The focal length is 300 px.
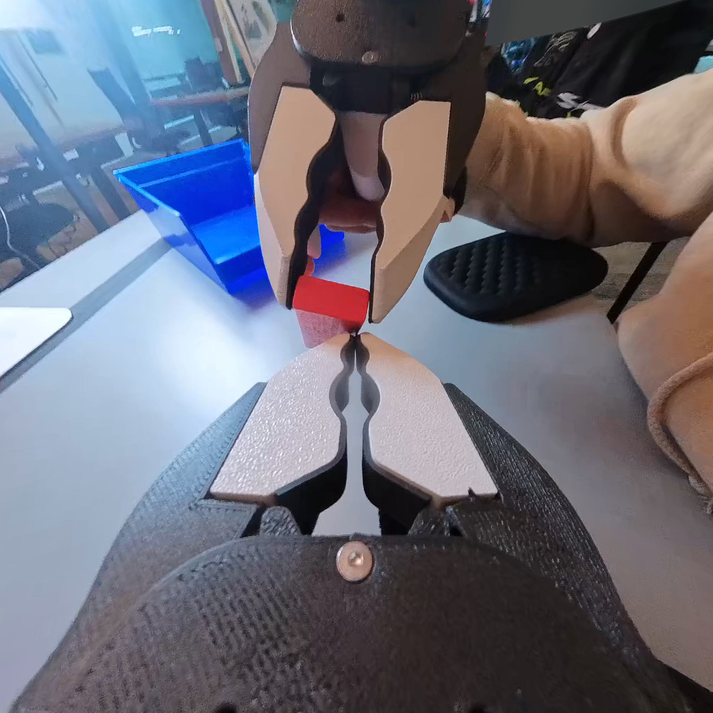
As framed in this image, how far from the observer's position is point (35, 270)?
172.1 cm

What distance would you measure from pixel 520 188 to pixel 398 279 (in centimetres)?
22.9

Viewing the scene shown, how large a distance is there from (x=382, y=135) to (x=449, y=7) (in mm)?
60

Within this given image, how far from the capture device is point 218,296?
36.8 centimetres

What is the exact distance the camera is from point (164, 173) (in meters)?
0.482

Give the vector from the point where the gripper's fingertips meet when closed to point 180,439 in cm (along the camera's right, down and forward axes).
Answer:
(-13.6, 7.3, 8.8)

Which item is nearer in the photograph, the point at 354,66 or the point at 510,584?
the point at 510,584

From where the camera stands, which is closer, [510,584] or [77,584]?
[510,584]

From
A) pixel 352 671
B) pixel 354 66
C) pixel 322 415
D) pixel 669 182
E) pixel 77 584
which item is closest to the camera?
pixel 352 671

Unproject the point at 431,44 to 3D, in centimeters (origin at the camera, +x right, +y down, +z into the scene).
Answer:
(3.0, -12.7, 12.1)

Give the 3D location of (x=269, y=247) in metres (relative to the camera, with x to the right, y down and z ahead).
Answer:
(-0.036, -0.045, 0.123)

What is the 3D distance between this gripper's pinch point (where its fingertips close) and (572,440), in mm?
171

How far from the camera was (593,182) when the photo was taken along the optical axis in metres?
0.277

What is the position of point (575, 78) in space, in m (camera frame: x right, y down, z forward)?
(0.500, -0.636, 0.684)

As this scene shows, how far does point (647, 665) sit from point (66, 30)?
252.72 inches

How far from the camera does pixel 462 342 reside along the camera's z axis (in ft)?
0.908

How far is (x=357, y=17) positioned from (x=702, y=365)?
24.2cm

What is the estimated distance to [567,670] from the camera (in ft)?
0.129

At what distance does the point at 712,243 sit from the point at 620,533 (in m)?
0.184

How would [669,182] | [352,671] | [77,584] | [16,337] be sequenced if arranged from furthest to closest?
[16,337]
[669,182]
[77,584]
[352,671]

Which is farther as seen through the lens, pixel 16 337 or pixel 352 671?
pixel 16 337

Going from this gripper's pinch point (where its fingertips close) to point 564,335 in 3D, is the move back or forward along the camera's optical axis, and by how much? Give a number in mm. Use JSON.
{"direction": "forward", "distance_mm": 126}

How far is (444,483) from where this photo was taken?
0.066 metres

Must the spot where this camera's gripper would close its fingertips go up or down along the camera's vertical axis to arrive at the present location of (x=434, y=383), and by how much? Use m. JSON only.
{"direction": "down", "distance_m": 0.017}

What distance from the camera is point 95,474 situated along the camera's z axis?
0.715 ft

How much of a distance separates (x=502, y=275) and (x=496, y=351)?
0.313 ft

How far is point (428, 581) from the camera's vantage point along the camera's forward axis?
0.156 feet
